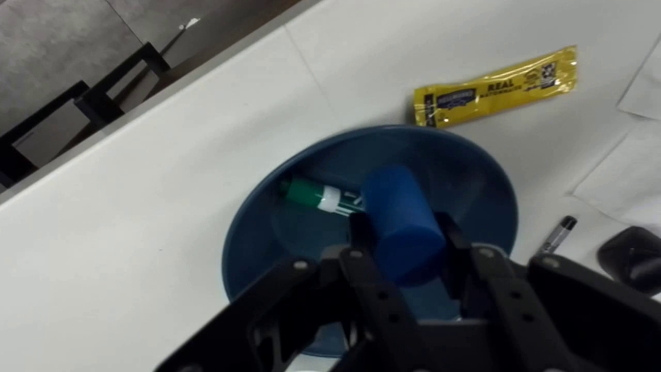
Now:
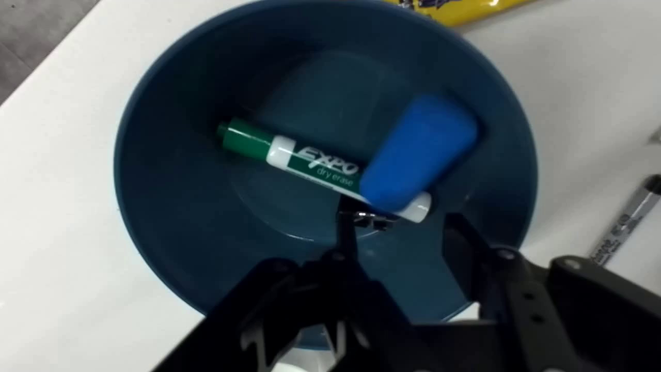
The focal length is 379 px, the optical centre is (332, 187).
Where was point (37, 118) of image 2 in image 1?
[109, 167]
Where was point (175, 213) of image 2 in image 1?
[247, 252]
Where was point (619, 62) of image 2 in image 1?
[552, 146]
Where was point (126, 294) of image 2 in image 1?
[153, 316]
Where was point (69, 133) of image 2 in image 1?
[138, 180]
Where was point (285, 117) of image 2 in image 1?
[328, 174]
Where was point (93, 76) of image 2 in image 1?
[173, 137]
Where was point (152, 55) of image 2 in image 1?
[229, 124]
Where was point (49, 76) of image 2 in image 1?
[132, 135]
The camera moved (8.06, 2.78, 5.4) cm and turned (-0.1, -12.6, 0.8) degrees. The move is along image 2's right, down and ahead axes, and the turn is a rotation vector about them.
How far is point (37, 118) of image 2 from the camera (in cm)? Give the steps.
In image 1: (109, 167)
Lens distortion: small
Corrected for the turn = (109, 167) rotated by (0.1, 12.6, -0.8) degrees = (210, 171)
Disparity in x = 210 − 37 = 173 px
Pixels from centre = 210 − 332 = -122 px
Depth = (focal length × move right − pixels from centre × move ahead) ÷ disparity = (379 × 8.06 − (-122) × 5.4) ÷ 173 = (3054.74 − (-658.8)) ÷ 173 = 3713.54 ÷ 173 = 21.5 cm
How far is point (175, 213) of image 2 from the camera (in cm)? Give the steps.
In image 1: (247, 252)
Lens distortion: small
Corrected for the turn = (247, 252) rotated by (0.1, 12.6, -0.8) degrees = (333, 250)
Disparity in x = 333 − 175 = 158 px
Pixels from centre = 333 − 332 = 1 px
Depth = (focal length × move right − pixels from centre × move ahead) ÷ disparity = (379 × 8.06 − 1 × 5.4) ÷ 158 = (3054.74 − 5.4) ÷ 158 = 3049.34 ÷ 158 = 19.3 cm
